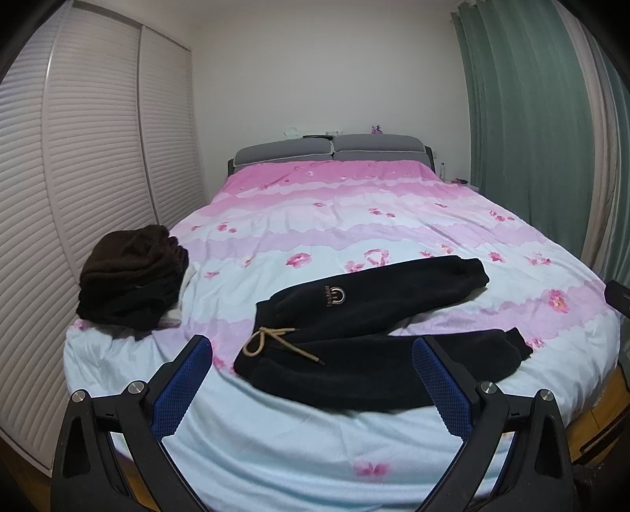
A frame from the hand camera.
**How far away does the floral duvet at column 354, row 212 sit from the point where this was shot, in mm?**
It's 869 millimeters away.

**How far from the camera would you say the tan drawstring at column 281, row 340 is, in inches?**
Its depth is about 14.3 inches.

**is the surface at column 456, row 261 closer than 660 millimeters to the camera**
yes

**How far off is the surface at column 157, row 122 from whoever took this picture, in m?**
I'd estimate 1.409 meters.

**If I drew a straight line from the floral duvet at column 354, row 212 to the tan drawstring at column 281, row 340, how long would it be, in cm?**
Best guess: 63.2 centimeters.

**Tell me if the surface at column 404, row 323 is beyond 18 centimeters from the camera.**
yes

